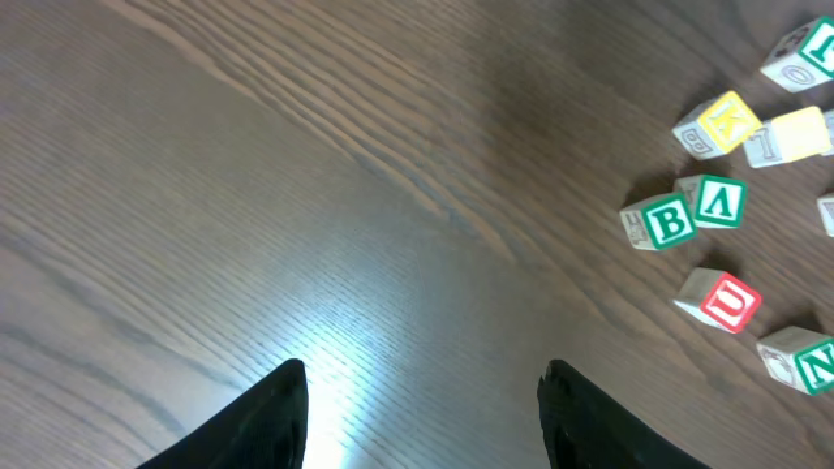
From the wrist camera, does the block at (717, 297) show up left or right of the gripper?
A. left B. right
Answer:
B
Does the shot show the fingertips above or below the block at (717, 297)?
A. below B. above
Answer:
A
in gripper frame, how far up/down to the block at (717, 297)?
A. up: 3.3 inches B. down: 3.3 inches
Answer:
B
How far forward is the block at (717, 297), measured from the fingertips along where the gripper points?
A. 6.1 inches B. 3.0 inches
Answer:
A
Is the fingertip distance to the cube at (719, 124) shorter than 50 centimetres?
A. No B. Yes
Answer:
B
